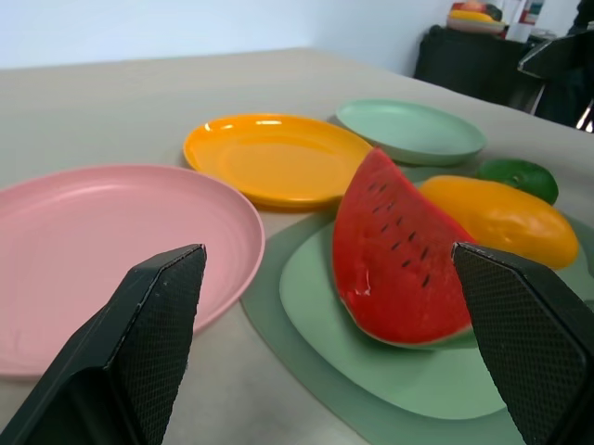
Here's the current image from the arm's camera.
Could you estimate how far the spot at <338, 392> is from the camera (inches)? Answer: 7.2 inches
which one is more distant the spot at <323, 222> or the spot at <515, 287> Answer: the spot at <323, 222>
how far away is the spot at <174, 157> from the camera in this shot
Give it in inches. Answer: 14.7 inches
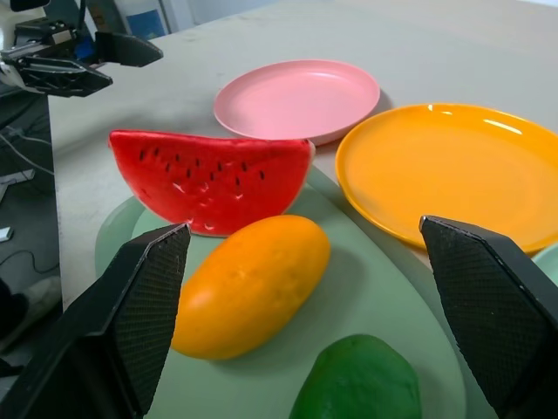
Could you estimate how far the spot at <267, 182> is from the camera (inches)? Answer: 9.0 inches
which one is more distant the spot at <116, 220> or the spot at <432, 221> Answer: the spot at <116, 220>
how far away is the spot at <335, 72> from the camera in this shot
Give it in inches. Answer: 17.4 inches
